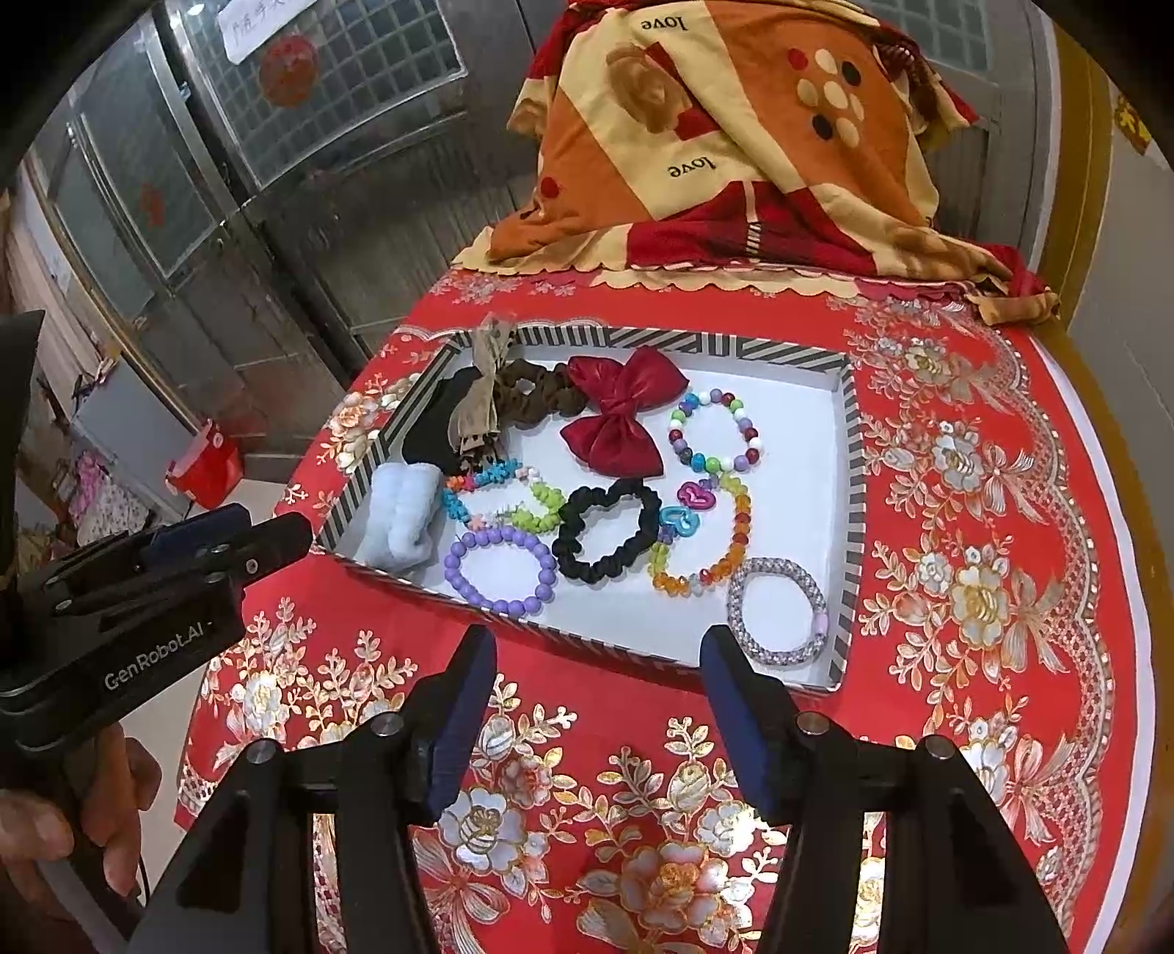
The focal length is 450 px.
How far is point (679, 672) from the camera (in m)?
0.206
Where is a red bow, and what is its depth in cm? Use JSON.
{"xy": [613, 445], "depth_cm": 28.9}
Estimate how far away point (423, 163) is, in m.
0.608
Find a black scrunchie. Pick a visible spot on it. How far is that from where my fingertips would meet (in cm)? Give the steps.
Where the fingertips would meet: pixel (595, 645), depth ≈ 12.9 cm
Black scrunchie: pixel (585, 498), depth ≈ 26.6 cm
Forward = object depth − fingertip depth = 26.6 − 12.9 = 13.7 cm
Right of the fingertips ≈ -0.5 cm
Down from the fingertips ≈ -5.0 cm
Straight-line distance = √(forward² + right² + down²) = √(13.7² + (-0.5)² + (-5.0)²) = 14.6 cm
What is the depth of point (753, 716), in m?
0.076
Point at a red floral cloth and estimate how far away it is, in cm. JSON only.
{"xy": [564, 882], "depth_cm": 17.3}
